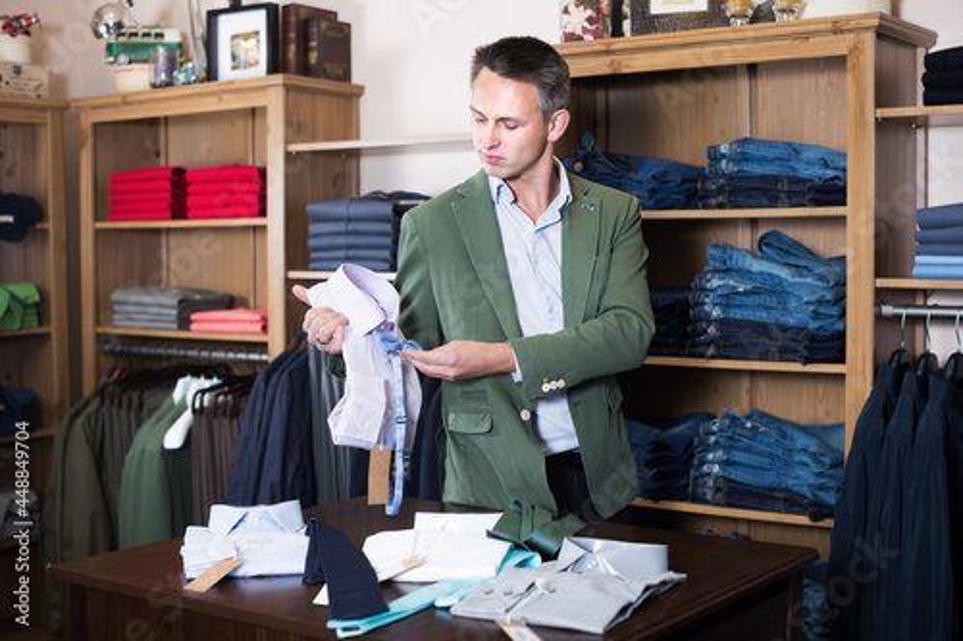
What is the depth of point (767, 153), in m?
3.211
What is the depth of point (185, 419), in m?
4.102
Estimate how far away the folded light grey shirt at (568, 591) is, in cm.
161.5
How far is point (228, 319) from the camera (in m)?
4.258
